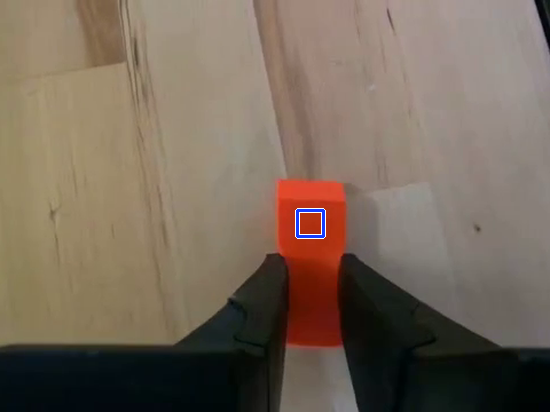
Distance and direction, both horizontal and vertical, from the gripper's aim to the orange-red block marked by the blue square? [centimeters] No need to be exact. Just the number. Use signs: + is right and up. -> [0, 2]
